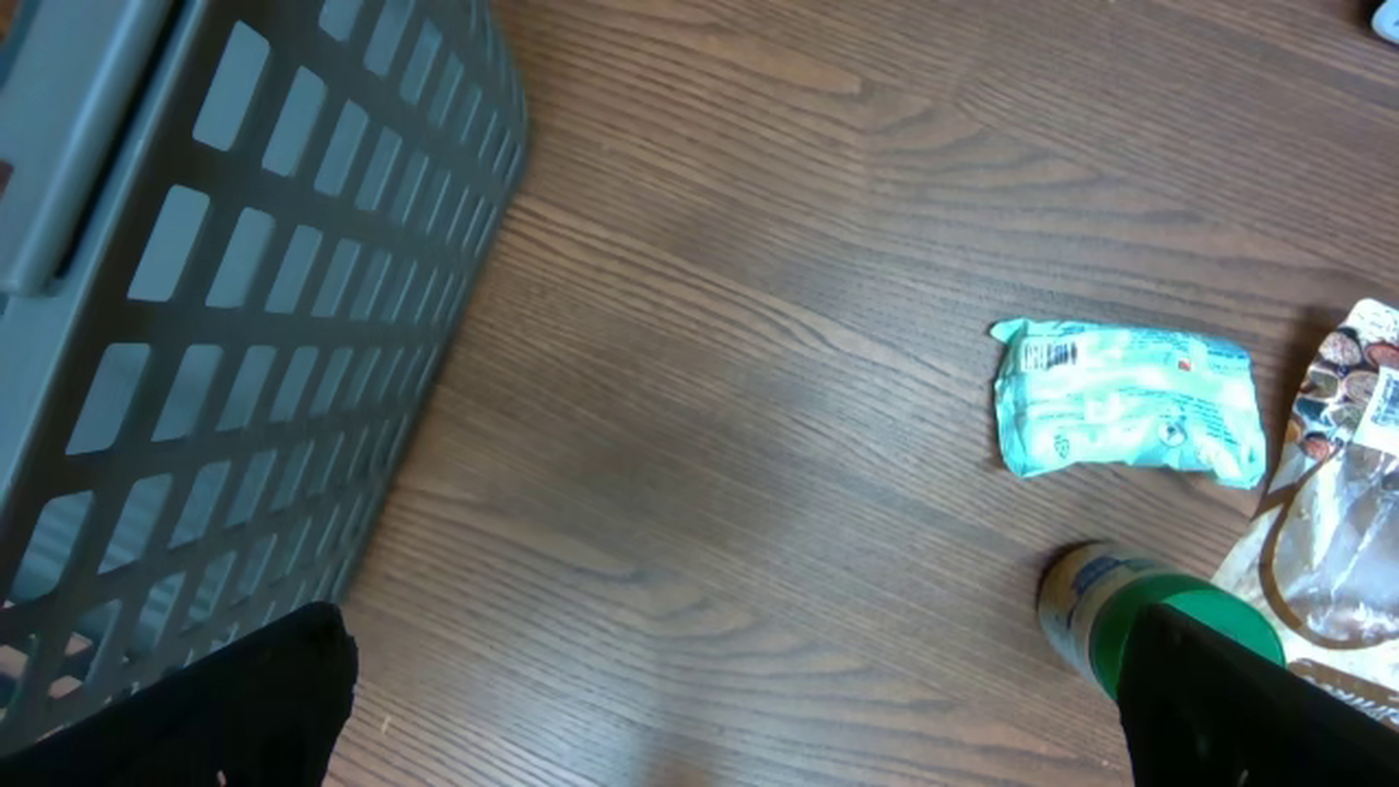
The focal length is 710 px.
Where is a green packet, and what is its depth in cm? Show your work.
Location: (1133, 396)
Edges: (1125, 463), (1132, 328)
Size in pixels = √((1132 − 1125)² + (463 − 328)²) = 135 px
Physical size ≈ 6.6 cm
Depth = focal length × physical size ÷ size in pixels = 710 × 6.6 ÷ 135 = 34.7 cm
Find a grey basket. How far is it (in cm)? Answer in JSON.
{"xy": [230, 318], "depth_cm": 17.9}
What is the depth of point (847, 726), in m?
0.382
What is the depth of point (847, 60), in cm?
37.1
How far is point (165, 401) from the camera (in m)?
0.168
